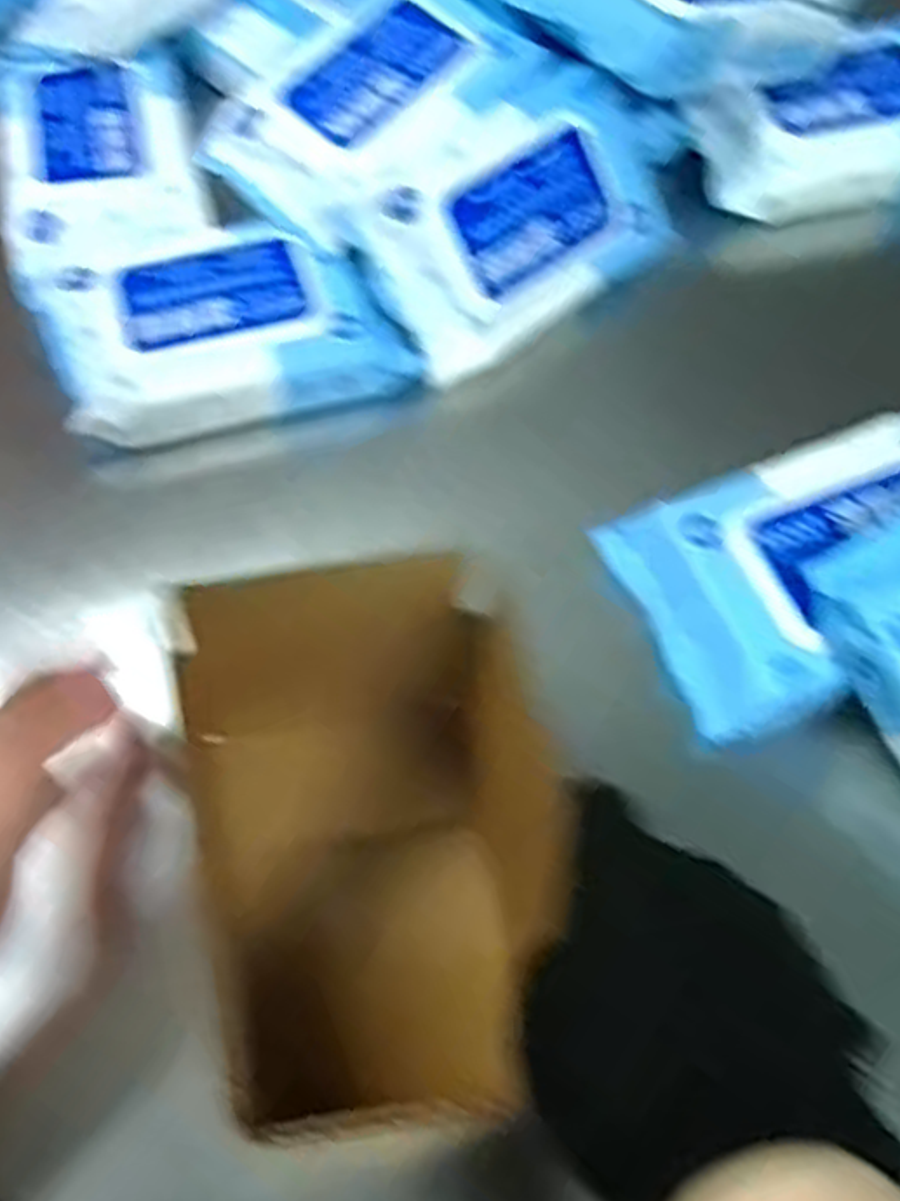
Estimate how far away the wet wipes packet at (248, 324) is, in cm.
58.9
